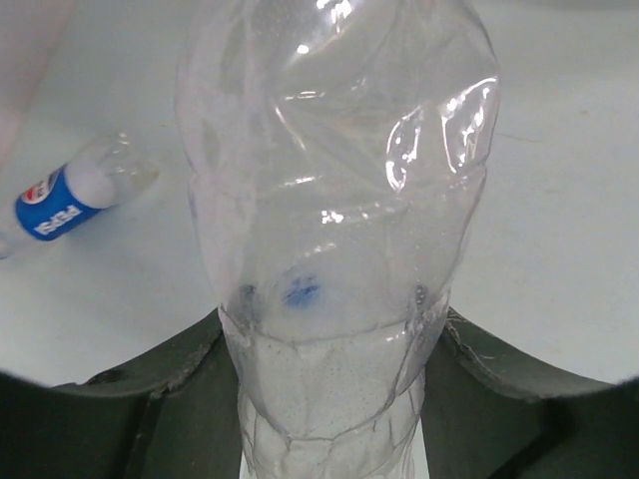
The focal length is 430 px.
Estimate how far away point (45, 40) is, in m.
0.566
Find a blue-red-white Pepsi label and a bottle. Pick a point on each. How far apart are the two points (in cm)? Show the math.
Blue-red-white Pepsi label: pixel (50, 210), depth ≈ 41.6 cm
Bottle: pixel (108, 172), depth ≈ 42.2 cm
Offset across the image ≈ 6.6 cm
Depth offset = 42.2 - 41.6 = 0.6 cm
Distance = √(offset across the image² + depth offset²) = √(6.6² + 0.6²) = 6.6 cm
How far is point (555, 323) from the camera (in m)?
0.291
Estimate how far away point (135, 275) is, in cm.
42.3
